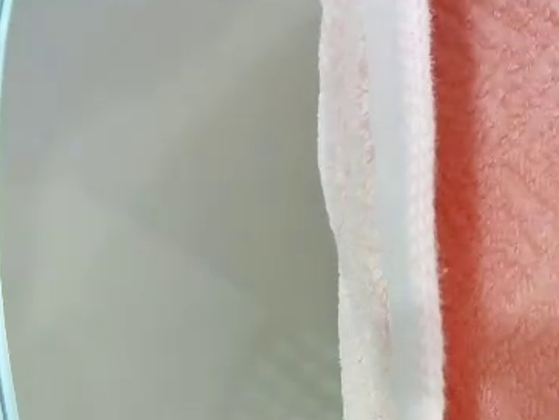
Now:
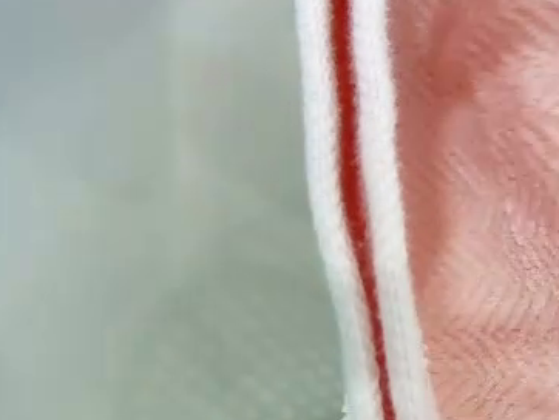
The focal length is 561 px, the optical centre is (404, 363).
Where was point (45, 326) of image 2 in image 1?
[135, 342]
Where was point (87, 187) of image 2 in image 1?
[179, 197]
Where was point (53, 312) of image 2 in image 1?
[143, 327]
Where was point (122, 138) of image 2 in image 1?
[216, 146]
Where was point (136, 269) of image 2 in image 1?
[233, 283]
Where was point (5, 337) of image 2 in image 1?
[91, 353]
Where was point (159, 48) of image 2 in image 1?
[251, 54]
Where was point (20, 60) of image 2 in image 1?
[103, 66]
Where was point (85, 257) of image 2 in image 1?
[178, 270]
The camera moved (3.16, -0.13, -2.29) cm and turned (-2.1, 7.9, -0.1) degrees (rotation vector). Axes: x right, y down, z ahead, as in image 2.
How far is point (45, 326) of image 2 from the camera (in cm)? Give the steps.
Match in image 1: (135, 342)
Lens distortion: too large to triangulate
Depth by eye ≈ 43.5 cm
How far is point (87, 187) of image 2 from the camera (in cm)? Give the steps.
Match in image 1: (179, 197)
Lens distortion: too large to triangulate
Depth by eye ≈ 42.3 cm
